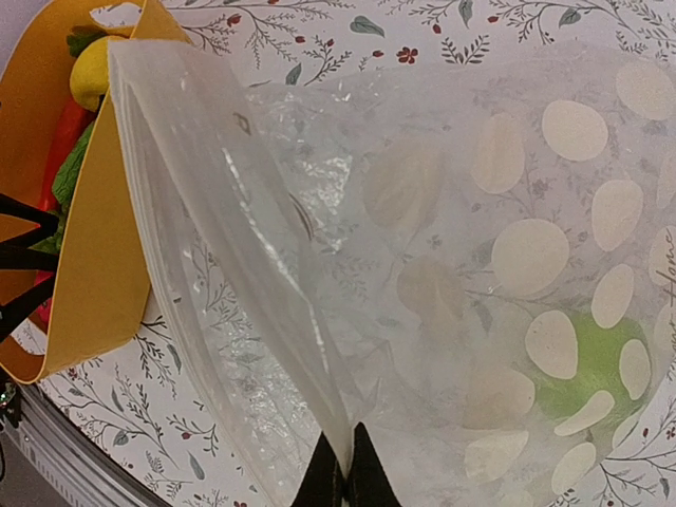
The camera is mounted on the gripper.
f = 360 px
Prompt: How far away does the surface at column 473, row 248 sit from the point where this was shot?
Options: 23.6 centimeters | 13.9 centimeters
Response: 23.6 centimeters

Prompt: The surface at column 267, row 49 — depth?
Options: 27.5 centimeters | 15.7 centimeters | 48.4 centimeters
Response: 27.5 centimeters

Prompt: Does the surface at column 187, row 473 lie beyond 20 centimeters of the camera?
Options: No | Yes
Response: Yes

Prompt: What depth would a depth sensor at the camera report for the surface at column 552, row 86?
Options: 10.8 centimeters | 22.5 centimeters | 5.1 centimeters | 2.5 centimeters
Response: 22.5 centimeters

